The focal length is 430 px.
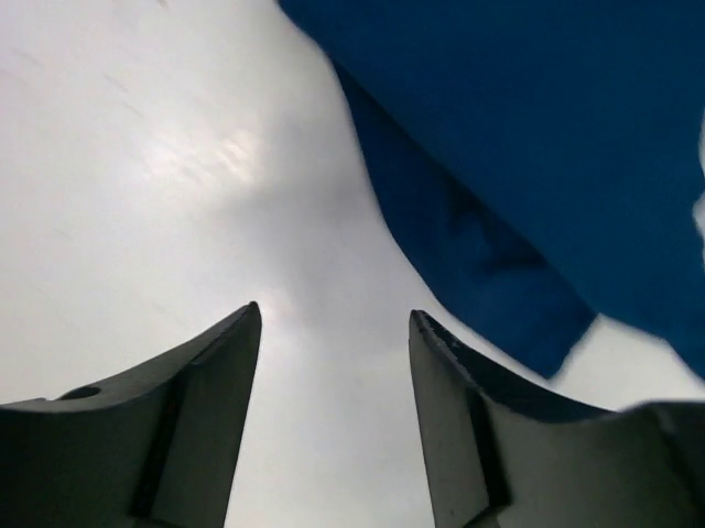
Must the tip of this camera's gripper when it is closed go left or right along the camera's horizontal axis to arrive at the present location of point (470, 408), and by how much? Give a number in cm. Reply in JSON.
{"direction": "right", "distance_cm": 2.6}

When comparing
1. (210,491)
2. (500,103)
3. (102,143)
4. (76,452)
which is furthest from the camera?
(500,103)

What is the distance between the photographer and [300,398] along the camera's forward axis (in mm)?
282

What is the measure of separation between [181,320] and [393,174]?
15.3 cm

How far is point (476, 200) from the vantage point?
261 mm

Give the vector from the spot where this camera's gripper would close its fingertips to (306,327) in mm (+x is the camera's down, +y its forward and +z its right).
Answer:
(20, 120, -22)

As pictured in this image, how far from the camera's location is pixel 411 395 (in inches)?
11.55

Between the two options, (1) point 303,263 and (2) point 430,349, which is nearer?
(2) point 430,349

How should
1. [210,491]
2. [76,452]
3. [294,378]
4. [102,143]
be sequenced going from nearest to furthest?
[76,452]
[210,491]
[102,143]
[294,378]

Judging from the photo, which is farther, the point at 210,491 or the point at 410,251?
the point at 410,251

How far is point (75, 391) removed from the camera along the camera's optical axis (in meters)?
0.079

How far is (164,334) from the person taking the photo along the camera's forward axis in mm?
258

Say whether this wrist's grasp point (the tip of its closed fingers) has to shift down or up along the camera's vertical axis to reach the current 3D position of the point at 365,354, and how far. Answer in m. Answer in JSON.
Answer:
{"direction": "down", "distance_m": 0.039}

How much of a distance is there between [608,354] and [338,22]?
0.284 m

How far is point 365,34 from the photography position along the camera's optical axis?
0.746 ft

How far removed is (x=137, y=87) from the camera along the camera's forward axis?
222 mm

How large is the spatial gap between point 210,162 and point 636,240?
0.272 m

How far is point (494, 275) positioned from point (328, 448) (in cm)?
16.1

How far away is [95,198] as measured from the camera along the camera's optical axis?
0.233 metres

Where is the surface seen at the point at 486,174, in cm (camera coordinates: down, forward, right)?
(-5.5, 25.5, 8.0)

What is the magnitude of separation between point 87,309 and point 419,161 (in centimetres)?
21.0

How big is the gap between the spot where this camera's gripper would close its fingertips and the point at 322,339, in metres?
0.128

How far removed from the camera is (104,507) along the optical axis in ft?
0.206

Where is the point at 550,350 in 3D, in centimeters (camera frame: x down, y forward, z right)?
(5.7, 29.2, 13.6)

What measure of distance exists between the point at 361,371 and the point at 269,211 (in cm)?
11.9

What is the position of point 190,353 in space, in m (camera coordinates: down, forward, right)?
(0.020, 0.099, -0.037)
